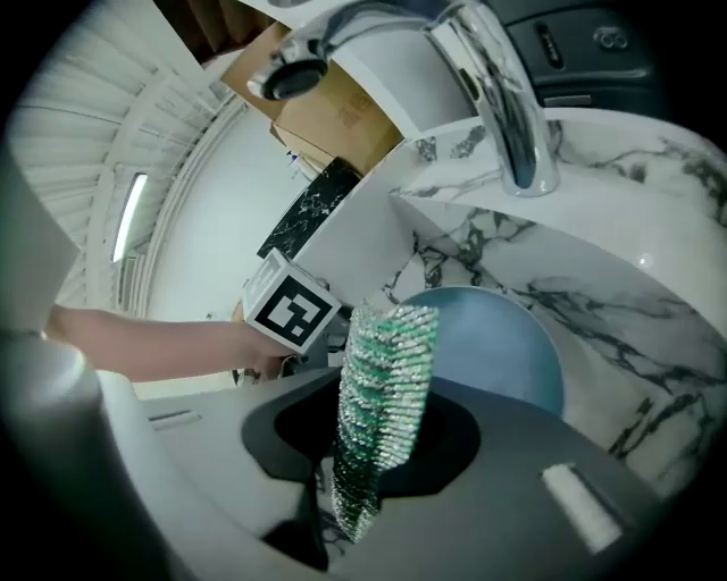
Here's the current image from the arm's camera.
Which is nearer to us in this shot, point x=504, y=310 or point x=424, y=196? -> Point x=504, y=310.
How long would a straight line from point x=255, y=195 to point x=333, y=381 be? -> ~287cm.
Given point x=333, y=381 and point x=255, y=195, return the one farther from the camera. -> Point x=255, y=195.
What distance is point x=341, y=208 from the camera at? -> ~24cm.
